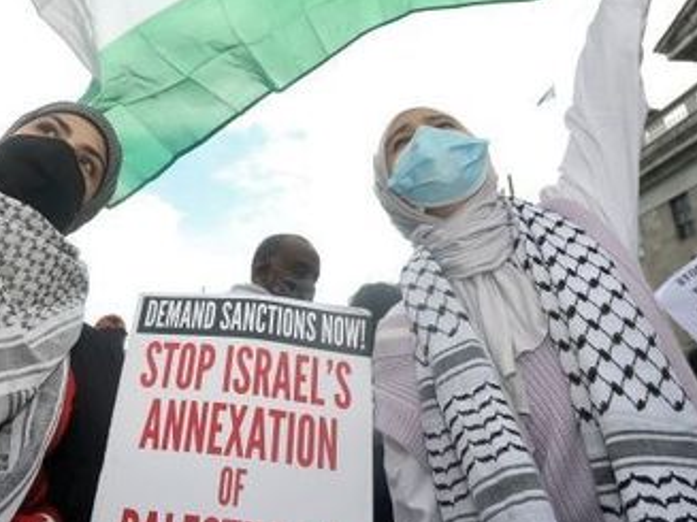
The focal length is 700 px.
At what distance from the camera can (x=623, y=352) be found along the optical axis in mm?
1730

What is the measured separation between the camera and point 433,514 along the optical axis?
1.74 meters

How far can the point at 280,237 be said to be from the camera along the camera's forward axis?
3.36 m

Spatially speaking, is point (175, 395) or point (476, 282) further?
point (476, 282)

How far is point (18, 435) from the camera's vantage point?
1.31 metres

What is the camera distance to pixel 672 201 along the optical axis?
1116 inches

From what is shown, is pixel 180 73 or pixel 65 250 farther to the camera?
pixel 180 73

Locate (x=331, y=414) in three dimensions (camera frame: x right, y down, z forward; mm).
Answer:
(-47, 346, 1626)

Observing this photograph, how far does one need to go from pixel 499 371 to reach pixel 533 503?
0.37m

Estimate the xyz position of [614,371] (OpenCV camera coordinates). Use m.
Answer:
(0.57, 0.24, 1.70)

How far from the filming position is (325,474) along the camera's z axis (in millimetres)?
1558

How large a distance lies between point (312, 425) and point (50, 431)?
1.88 feet

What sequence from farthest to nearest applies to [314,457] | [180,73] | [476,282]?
[180,73], [476,282], [314,457]

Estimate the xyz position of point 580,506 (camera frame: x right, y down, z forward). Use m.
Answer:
(0.49, 0.53, 1.68)

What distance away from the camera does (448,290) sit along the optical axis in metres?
1.91

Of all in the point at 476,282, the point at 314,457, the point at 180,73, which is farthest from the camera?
the point at 180,73

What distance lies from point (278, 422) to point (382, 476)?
2.22 feet

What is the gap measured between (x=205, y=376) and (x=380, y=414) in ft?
1.74

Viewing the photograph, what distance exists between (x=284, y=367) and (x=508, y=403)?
52 centimetres

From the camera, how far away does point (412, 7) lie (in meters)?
3.11

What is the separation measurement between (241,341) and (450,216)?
79 centimetres

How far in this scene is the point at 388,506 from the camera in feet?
7.04
